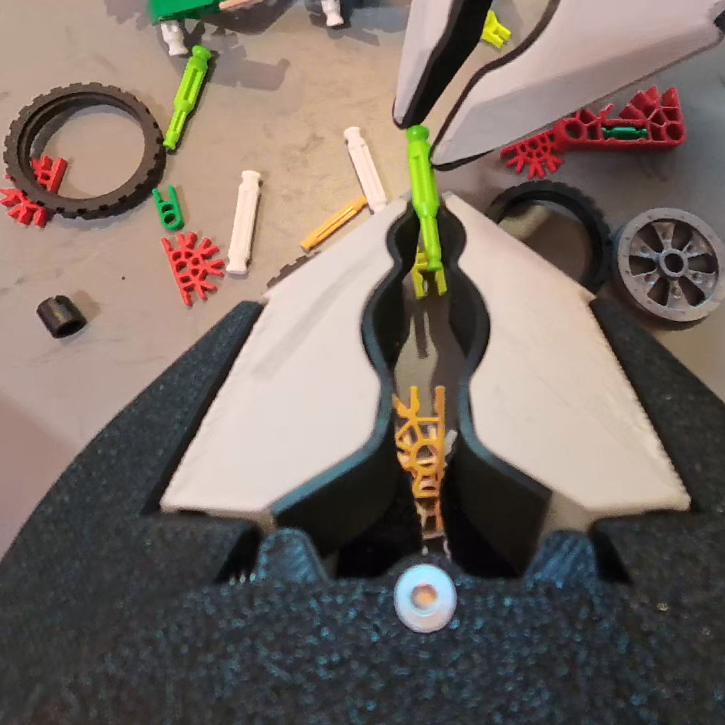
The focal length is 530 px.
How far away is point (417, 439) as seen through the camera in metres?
0.155

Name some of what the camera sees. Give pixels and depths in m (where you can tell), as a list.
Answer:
- lime green rod (421,171): 0.121 m
- orange connector (421,454): 0.159 m
- yellow-green clip (429,271)

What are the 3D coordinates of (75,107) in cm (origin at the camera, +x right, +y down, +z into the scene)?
(-9.2, -8.6, 17.7)

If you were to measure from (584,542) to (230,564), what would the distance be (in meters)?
0.039

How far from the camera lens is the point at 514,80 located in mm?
90

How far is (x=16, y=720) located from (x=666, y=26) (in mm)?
114

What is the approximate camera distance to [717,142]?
166mm

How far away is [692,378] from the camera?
0.248 feet

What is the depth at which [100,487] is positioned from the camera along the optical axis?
7.5 centimetres

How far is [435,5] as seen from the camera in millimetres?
94

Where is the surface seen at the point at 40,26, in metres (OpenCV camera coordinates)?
(-0.108, -0.117, 0.180)

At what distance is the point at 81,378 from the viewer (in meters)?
0.172

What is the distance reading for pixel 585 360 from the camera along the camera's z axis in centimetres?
8.0
